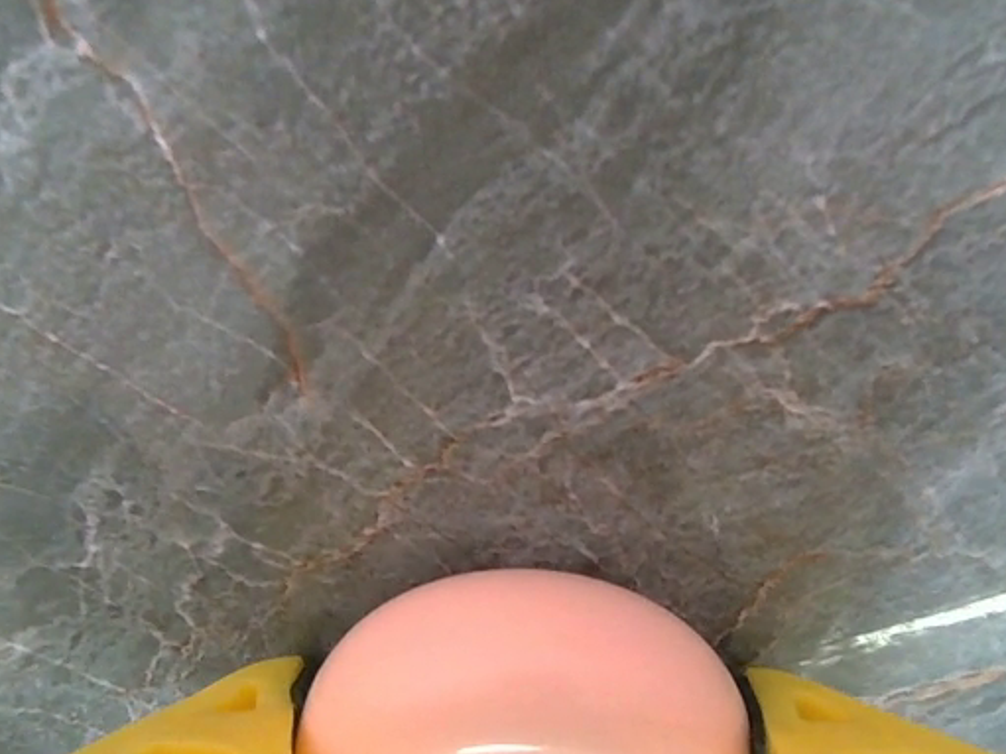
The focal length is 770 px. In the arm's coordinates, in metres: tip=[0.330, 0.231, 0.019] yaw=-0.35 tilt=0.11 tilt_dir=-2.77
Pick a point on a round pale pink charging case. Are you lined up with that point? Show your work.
Round pale pink charging case: pixel (526, 735)
Going straight down, the gripper lands at: (546, 712)
Offset right in the image ≈ 0.000 m
Offset up in the image ≈ 0.016 m (measured in the arm's xy plane; from this camera angle, the point appears below the landing spot)
Image right, in the arm's axes = (cos(yaw), sin(yaw)) = (cos(-0.35), sin(-0.35)) = (0.939, -0.343)
Image up, in the arm's axes = (-sin(yaw), cos(yaw)) = (0.343, 0.939)
Move = offset right × image right + offset up × image up = 0.000 × (0.939, -0.343) + 0.016 × (0.343, 0.939) = (0.005, 0.015) m
Goal = tip + move = (0.330, 0.231) + (0.005, 0.015) = (0.335, 0.246) m
Length of the move = √(0.005² + 0.015²) = 0.016 m
Lined up (within 0.02 m)? 0.016 < 0.02, so yes
